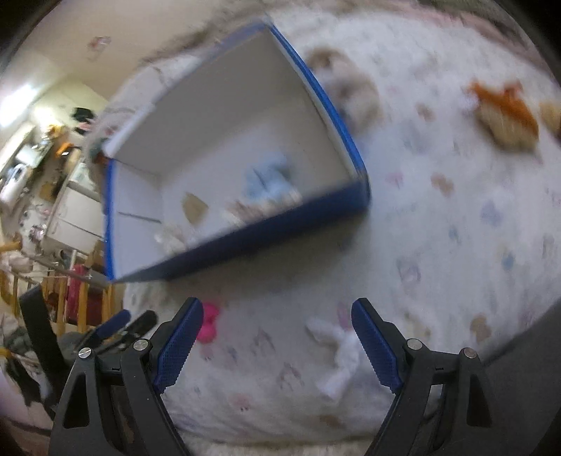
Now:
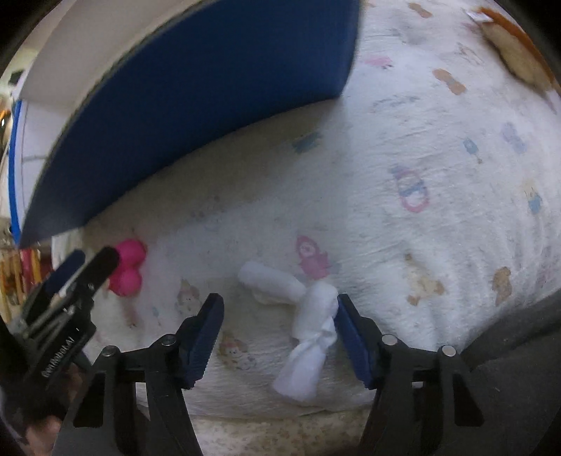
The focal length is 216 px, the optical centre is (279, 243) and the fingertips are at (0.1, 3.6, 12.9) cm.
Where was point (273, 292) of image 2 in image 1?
[325, 334]
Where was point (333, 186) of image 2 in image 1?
[361, 273]
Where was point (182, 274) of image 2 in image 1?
[260, 325]
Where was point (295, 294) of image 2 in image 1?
[338, 336]
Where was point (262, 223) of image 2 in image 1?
[319, 295]
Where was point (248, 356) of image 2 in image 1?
[299, 381]
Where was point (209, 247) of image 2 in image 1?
[281, 308]
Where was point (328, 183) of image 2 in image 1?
[358, 270]
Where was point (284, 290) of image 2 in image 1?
[332, 333]
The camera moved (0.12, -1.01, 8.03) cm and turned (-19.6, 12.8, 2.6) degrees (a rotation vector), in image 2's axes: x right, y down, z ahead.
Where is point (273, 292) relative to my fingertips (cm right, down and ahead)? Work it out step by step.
Same point in image 1: (325, 334)
Lens distortion: too large to triangulate
Depth by eye ≈ 11.4 cm
Right of the camera = (x - centre x) · depth / focal length = (273 - 279) · 11.4 / 216 = -0.3 cm
Down from the camera = (y - centre y) · depth / focal length = (292 - 243) · 11.4 / 216 = 2.6 cm
Offset = (right, down, depth) - fingertips = (-0.3, 2.6, 11.4) - (0.1, 3.6, 12.9) = (-0.4, -1.0, -1.5) cm
Between the fingers? maybe
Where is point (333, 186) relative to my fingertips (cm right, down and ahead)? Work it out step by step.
Same point in image 1: (361, 273)
Lens distortion: too large to triangulate
Depth by eye ≈ 11.0 cm
Right of the camera ≈ 2.9 cm
Down from the camera ≈ -3.0 cm
Offset = (right, down, depth) - fingertips = (2.9, -3.0, 11.0) - (0.1, 3.6, 12.9) = (2.8, -6.6, -1.9) cm
Between the fingers? no
